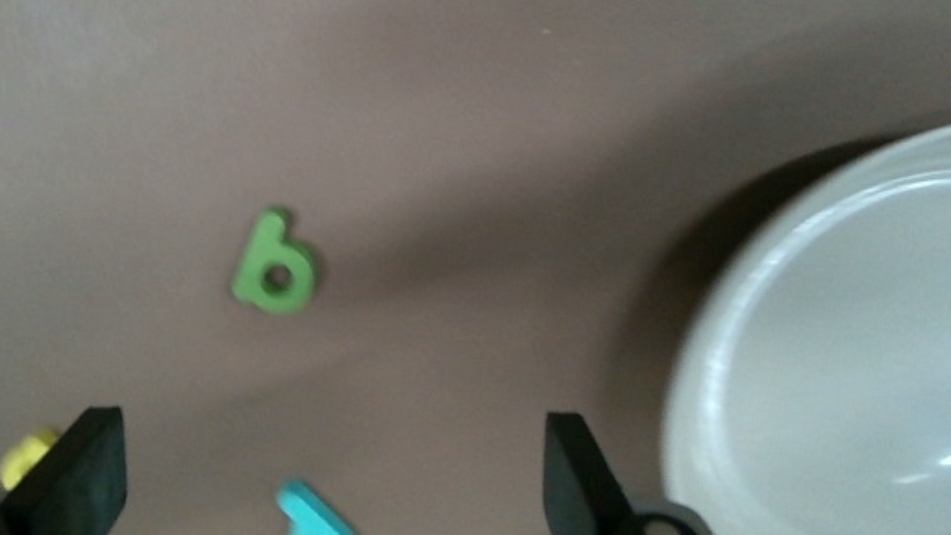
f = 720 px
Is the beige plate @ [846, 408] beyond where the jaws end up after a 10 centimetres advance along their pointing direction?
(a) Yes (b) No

b

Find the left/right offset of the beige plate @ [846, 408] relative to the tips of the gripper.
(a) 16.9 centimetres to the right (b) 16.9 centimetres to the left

a

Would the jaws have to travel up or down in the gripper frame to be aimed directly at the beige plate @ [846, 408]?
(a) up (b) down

b

